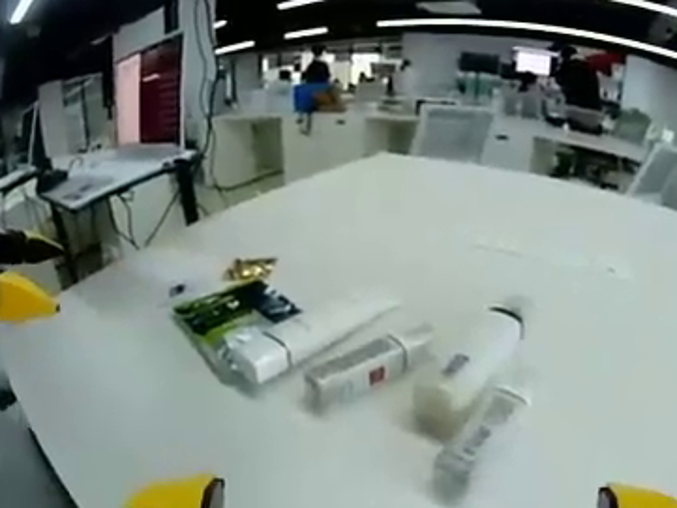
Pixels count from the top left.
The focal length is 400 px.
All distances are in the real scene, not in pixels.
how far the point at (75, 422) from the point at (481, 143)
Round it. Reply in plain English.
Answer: Measured in 3D, the distance from the point at (75, 422) to the point at (481, 143) is 208cm.
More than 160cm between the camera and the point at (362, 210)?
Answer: no
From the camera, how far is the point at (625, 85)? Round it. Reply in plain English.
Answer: In this image, the depth of the point at (625, 85) is roughly 436cm.
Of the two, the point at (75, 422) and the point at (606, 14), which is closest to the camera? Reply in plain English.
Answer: Measured from the camera, the closer of the point at (75, 422) and the point at (606, 14) is the point at (75, 422).
